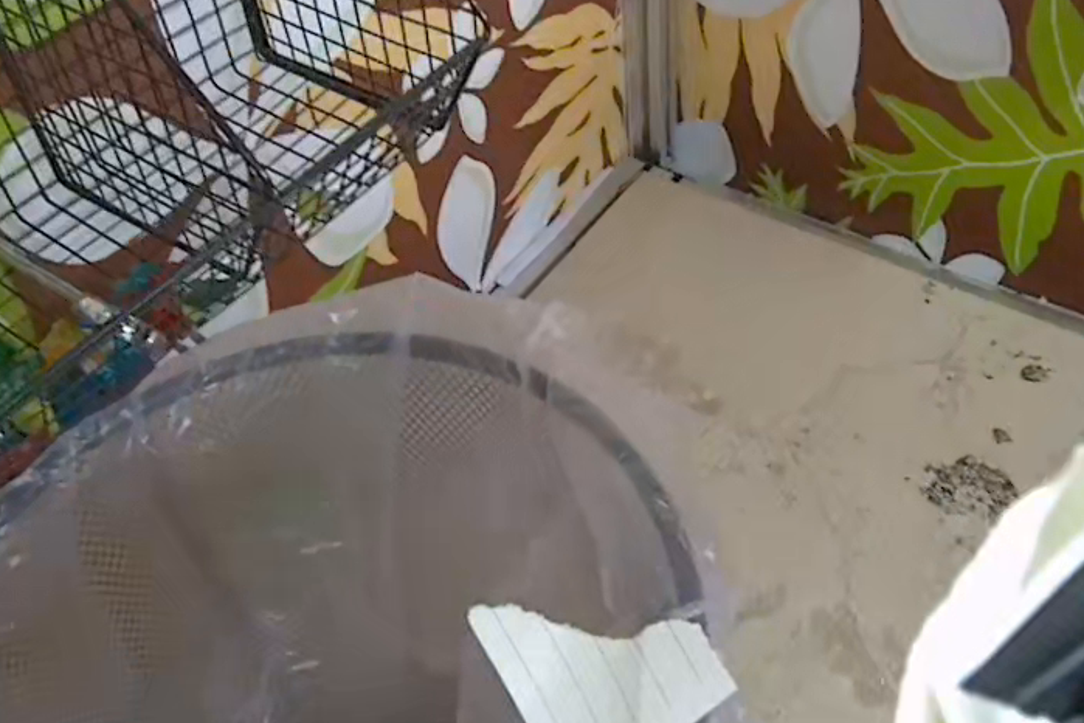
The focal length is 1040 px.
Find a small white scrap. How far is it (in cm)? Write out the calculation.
Position in the image: (605, 694)
Edge pixels: (519, 716), (697, 625)
Apparent size = sqrt((697 - 519)^2 + (716 - 625)^2) = 200 px
Real size: about 5.3 cm
Depth = focal length * real size / apparent size = 1040 * 5.3 / 200 = 27.6 cm
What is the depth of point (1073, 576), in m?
0.105
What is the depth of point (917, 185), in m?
0.805
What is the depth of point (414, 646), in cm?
42.3
